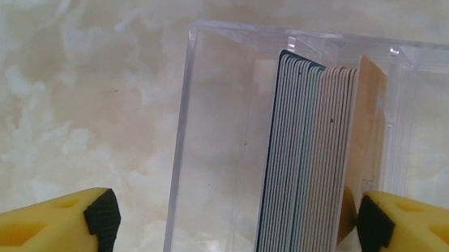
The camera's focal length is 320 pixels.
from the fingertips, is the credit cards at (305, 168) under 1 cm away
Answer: no
